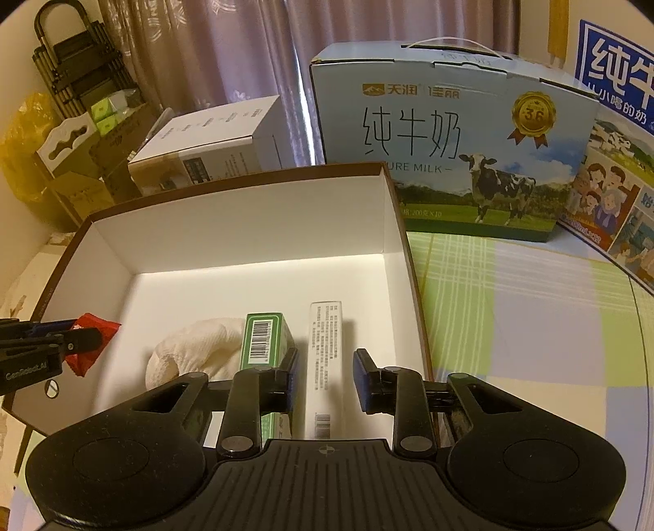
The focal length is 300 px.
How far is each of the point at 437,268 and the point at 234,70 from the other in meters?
1.313

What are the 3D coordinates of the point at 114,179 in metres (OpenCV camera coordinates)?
(-0.705, -0.343, 0.792)

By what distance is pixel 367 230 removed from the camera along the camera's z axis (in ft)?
0.992

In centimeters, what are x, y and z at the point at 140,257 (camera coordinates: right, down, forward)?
(-23.6, -3.2, 33.5)

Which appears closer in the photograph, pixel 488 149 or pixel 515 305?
pixel 488 149

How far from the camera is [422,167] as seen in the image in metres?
0.275

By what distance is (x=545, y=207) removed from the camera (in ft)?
0.884

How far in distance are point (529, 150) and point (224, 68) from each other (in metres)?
1.357

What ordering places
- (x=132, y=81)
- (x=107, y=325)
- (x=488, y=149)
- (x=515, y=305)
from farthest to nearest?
(x=132, y=81), (x=515, y=305), (x=488, y=149), (x=107, y=325)

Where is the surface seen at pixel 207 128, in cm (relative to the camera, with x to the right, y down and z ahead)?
(-14.3, -18.4, 31.2)

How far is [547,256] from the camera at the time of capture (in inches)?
11.79

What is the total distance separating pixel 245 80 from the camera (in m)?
1.111

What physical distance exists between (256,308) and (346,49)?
0.913 ft

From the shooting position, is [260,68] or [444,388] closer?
[444,388]

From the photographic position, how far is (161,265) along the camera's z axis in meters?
0.349

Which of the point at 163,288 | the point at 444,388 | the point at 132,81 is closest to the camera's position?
the point at 444,388

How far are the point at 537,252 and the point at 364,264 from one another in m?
0.215

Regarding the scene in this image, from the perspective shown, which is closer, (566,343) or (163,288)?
(566,343)

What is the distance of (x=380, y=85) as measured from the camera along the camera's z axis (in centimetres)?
21.6

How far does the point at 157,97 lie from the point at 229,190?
1535 mm

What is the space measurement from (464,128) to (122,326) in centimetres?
43.3

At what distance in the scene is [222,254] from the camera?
33.2 cm

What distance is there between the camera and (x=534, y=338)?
0.804 feet
